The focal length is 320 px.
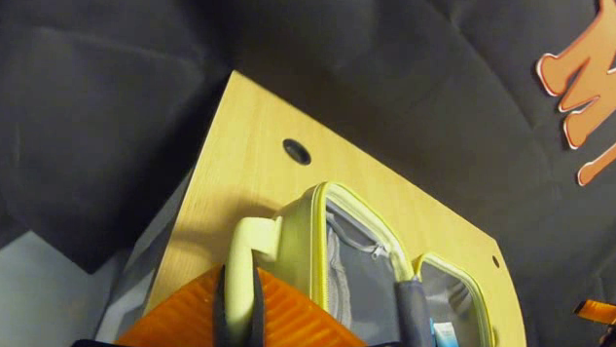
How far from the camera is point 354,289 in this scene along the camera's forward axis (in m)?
0.300

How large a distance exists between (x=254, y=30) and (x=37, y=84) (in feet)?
1.361

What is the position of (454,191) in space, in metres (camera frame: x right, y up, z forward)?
(0.417, -0.068, 0.812)

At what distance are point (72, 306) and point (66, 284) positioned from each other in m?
0.092

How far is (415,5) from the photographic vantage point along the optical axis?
1.372ft

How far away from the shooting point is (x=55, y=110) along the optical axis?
43.0 cm

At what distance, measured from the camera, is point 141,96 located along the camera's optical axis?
1.697ft

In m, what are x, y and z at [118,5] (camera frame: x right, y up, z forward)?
(-0.295, 0.305, 0.361)

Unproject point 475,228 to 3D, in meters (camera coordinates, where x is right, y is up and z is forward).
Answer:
(0.584, -0.227, 0.955)

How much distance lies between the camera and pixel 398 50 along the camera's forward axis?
1.618ft

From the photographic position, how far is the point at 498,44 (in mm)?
449

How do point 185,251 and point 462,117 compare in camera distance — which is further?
point 462,117

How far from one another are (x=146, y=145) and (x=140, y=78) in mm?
184

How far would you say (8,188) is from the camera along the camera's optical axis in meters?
0.504

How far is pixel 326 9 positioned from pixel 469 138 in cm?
45.1

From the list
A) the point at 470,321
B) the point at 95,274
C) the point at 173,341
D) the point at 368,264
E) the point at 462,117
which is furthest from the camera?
the point at 95,274

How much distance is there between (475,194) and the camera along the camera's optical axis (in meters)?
0.817

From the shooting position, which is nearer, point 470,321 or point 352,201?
point 352,201

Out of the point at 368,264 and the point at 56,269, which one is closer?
the point at 368,264

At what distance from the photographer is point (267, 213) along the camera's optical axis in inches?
15.20

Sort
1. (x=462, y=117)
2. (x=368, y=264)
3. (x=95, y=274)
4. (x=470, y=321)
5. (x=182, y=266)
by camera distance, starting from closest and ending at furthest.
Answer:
(x=182, y=266)
(x=368, y=264)
(x=470, y=321)
(x=462, y=117)
(x=95, y=274)

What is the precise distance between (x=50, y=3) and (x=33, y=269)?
92.4 centimetres

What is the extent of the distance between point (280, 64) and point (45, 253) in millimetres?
1006
